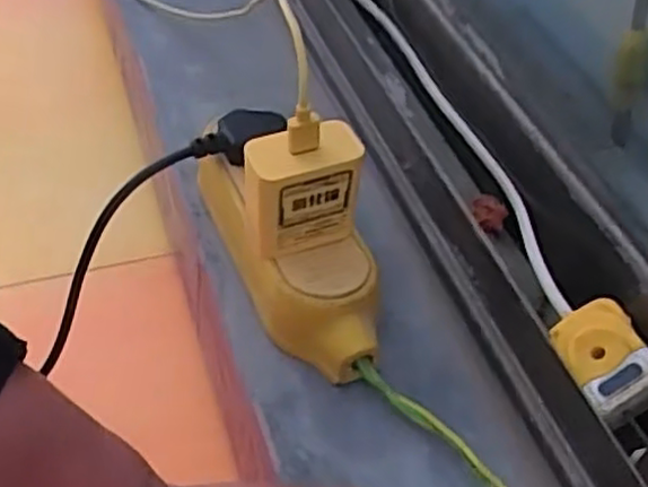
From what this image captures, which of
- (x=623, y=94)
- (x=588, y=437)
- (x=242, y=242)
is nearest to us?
(x=588, y=437)

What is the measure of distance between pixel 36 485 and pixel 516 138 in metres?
0.270

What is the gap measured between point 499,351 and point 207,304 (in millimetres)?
151

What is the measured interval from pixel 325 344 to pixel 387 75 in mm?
206

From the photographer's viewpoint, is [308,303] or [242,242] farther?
[242,242]

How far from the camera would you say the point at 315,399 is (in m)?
0.362

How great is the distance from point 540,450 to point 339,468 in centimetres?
8.6

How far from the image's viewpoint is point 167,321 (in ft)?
1.663

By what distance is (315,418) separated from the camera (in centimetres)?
35.6

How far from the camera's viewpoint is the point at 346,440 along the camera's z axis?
35.0 cm

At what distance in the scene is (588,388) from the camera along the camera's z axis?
31.8 centimetres

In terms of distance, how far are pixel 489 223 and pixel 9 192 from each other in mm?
391

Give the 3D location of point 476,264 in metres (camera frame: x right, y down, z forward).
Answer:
(0.072, 0.010, 0.377)

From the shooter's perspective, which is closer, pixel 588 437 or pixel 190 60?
pixel 588 437

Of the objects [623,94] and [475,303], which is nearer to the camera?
[475,303]

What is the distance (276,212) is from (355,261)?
4.6 centimetres

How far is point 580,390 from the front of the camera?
1.047ft

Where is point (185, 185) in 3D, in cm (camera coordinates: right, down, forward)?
(-8.2, -3.4, 45.9)

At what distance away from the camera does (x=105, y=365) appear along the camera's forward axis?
486 mm

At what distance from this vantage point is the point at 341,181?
0.355m

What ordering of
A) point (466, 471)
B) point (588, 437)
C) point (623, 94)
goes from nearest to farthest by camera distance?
point (588, 437) → point (466, 471) → point (623, 94)

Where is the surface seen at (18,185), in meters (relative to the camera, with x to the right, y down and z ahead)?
(-0.243, -0.046, 0.608)

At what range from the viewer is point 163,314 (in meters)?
0.509
